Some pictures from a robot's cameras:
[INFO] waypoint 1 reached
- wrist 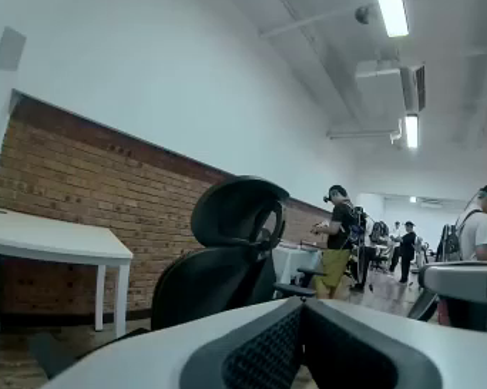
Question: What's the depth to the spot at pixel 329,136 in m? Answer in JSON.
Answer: {"value_m": 3.62}

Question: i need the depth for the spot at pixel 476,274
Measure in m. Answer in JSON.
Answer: {"value_m": 0.12}

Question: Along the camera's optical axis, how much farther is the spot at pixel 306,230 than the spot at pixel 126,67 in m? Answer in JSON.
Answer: {"value_m": 2.25}

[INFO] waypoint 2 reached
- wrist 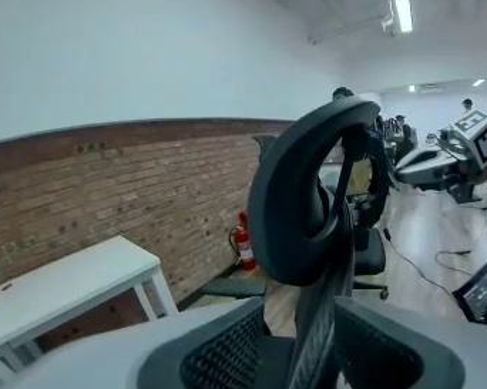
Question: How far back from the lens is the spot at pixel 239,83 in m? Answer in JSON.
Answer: {"value_m": 1.97}

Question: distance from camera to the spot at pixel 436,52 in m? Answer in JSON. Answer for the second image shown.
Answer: {"value_m": 2.42}

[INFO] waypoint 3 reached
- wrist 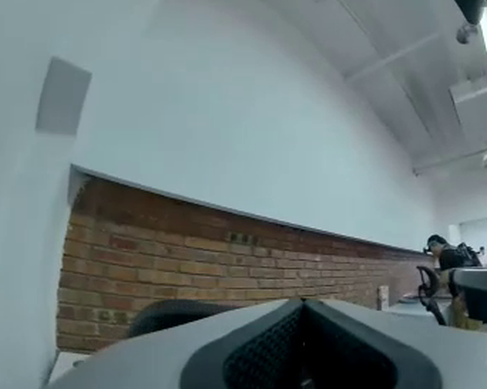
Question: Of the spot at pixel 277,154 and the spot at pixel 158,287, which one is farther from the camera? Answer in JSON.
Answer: {"value": "spot at pixel 277,154"}

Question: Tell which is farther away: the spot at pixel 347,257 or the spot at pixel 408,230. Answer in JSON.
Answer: {"value": "spot at pixel 408,230"}

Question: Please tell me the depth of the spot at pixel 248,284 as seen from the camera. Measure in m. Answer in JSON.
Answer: {"value_m": 1.11}

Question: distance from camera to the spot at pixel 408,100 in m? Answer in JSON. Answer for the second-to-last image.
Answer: {"value_m": 3.38}

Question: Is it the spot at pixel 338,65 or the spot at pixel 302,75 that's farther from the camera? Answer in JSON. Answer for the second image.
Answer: {"value": "spot at pixel 338,65"}

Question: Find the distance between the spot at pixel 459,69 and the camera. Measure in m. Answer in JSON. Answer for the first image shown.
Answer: {"value_m": 1.56}

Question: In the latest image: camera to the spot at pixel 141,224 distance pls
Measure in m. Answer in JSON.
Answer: {"value_m": 0.91}

